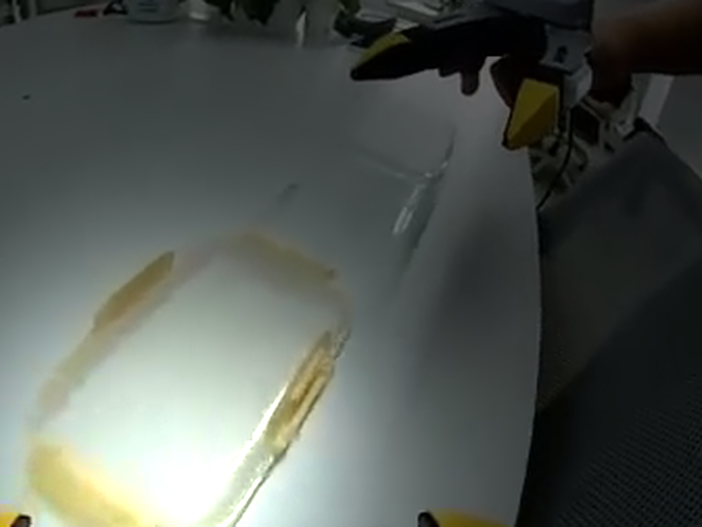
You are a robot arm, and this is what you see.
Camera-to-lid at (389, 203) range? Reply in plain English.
Around 38.4 centimeters.
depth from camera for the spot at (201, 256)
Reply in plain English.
Maybe 26.7 centimeters.
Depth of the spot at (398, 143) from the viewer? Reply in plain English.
50.4 centimeters.
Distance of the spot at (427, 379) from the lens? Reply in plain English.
Maybe 24.5 centimeters.
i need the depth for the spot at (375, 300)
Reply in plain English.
I'd estimate 28.3 centimeters.
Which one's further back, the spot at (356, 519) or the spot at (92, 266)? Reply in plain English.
It would be the spot at (92, 266).
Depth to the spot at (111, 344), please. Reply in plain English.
The spot at (111, 344) sits about 19.9 centimeters away.
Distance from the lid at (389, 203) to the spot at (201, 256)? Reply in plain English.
They're about 17.9 centimeters apart.
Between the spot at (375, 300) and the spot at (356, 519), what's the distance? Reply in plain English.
14.2 centimeters
